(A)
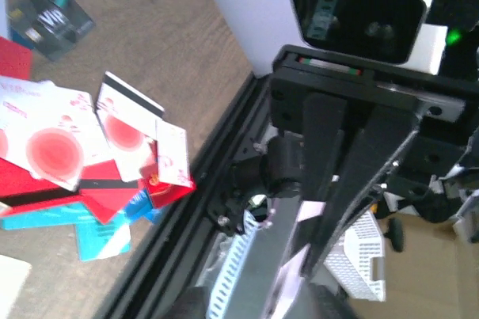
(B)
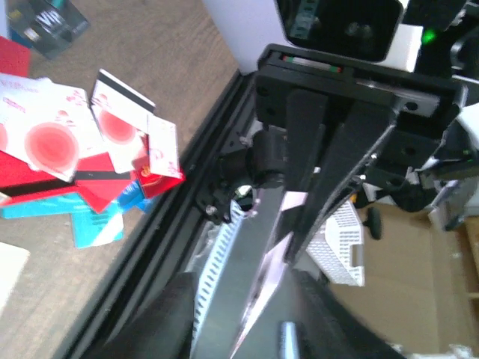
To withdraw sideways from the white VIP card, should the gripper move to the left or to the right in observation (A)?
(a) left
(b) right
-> b
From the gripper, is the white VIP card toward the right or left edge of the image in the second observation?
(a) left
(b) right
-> a
